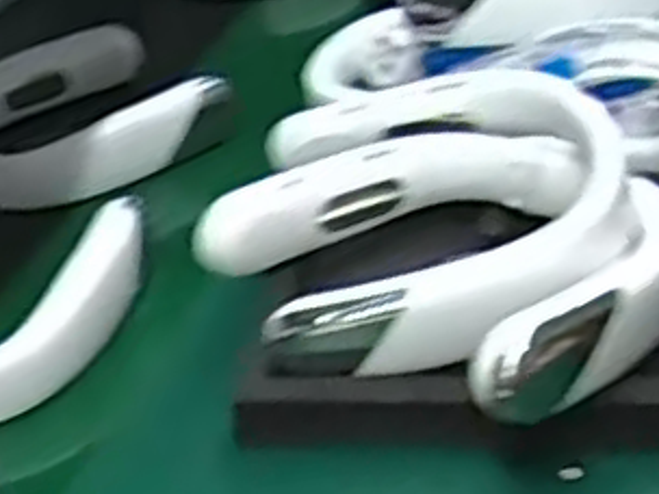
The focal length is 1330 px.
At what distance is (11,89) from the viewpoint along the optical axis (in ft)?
3.476

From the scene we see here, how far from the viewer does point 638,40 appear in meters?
0.873

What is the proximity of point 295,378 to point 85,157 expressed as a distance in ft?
1.087

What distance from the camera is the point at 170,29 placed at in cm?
133.8

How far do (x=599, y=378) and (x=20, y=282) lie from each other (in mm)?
375

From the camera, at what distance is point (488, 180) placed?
78.8cm

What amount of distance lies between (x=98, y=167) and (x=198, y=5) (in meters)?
0.436

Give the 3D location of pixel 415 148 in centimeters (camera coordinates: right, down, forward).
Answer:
(5.0, -5.8, 77.9)

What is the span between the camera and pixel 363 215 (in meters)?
0.800

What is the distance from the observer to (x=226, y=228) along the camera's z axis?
720 millimetres

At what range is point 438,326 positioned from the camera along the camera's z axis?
2.124 ft

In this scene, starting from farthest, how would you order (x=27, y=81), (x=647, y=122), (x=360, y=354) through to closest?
(x=27, y=81) > (x=647, y=122) > (x=360, y=354)

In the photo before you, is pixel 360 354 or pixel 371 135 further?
pixel 371 135

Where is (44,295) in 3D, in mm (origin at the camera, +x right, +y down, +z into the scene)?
(-170, 29, 787)

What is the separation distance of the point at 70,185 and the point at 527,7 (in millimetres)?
386

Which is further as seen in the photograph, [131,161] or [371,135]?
[131,161]

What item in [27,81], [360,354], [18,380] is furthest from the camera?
[27,81]

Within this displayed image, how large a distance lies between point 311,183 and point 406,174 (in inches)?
2.55

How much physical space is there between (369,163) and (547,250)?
0.484ft

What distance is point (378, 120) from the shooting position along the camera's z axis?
79.4 centimetres

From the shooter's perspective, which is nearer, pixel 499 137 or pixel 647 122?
pixel 499 137

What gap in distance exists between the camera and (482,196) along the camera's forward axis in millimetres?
793

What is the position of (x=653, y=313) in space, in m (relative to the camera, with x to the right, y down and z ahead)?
(0.157, 0.032, 0.655)
